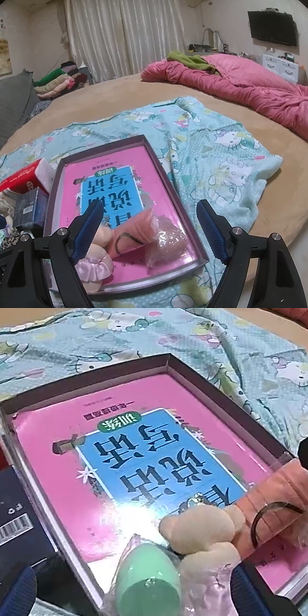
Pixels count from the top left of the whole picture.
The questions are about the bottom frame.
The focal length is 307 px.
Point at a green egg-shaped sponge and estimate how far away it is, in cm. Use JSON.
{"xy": [148, 589], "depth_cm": 16.7}
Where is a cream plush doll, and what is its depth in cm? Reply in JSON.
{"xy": [205, 536], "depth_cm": 20.0}
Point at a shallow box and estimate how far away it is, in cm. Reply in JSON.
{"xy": [168, 362], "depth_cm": 36.9}
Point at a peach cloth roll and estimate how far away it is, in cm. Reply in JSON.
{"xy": [280, 495], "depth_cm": 20.8}
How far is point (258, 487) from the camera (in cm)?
22.6
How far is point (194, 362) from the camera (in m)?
0.408
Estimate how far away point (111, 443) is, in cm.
29.7
